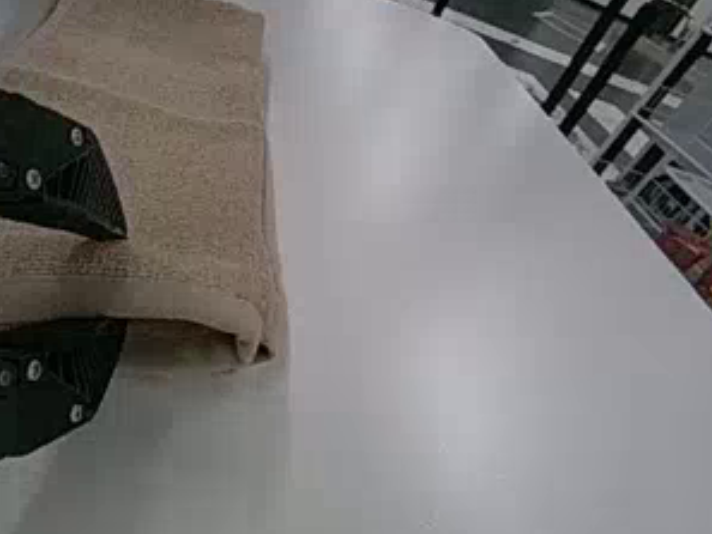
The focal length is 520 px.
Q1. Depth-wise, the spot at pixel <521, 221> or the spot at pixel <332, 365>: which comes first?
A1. spot at pixel <332, 365>

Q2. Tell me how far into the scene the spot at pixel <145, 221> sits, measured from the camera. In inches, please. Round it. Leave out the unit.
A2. 9

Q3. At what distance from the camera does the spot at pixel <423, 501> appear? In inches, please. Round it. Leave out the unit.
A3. 8

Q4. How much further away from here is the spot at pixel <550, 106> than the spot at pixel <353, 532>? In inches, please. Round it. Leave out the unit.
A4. 78

